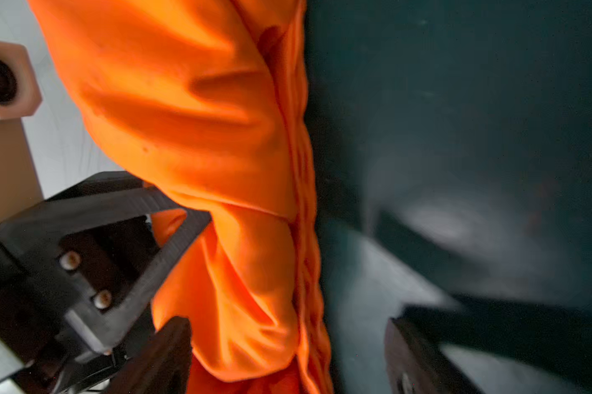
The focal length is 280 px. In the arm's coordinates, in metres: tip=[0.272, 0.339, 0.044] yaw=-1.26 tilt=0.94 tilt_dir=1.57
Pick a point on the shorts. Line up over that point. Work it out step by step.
Shorts: pixel (198, 104)
Going straight down, the gripper lands at: (345, 298)
Gap right in the image ~ -0.017 m
Gap up in the image ~ 0.072 m
Image right, in the arm's axes = (cos(yaw), sin(yaw)) = (cos(-1.26), sin(-1.26)) = (0.306, -0.952)
Image up, in the arm's axes = (-sin(yaw), cos(yaw)) = (0.952, 0.306)
Move = gap right * image right + gap up * image up = -0.017 * (0.306, -0.952) + 0.072 * (0.952, 0.306) = (0.063, 0.038) m
Target = tip + move = (0.272, 0.339) + (0.063, 0.038) = (0.335, 0.377) m
Length of the move = sqrt(0.063**2 + 0.038**2) = 0.074 m
Lined up already (within 0.02 m)? 0.074 >= 0.02, so no
